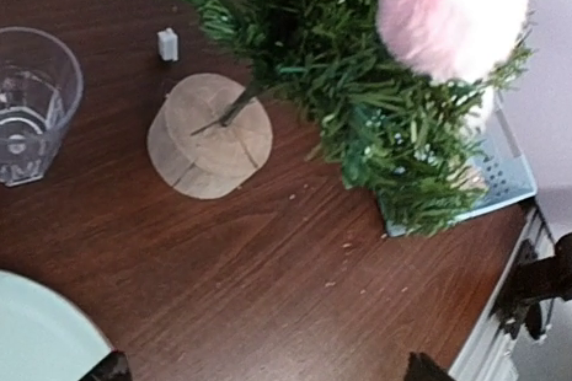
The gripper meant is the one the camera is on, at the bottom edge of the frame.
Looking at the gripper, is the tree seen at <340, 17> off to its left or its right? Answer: right
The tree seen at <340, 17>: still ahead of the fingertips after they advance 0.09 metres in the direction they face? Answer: yes
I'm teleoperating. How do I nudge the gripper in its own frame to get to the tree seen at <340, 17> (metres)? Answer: right 0.033 metres; up 0.073 metres; forward 0.133 metres
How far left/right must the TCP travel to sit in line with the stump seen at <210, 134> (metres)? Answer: left 0.044 metres
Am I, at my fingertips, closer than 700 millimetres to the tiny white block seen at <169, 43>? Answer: yes
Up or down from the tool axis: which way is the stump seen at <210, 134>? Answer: down
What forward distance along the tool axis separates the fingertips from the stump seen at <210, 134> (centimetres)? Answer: 23.4 centimetres
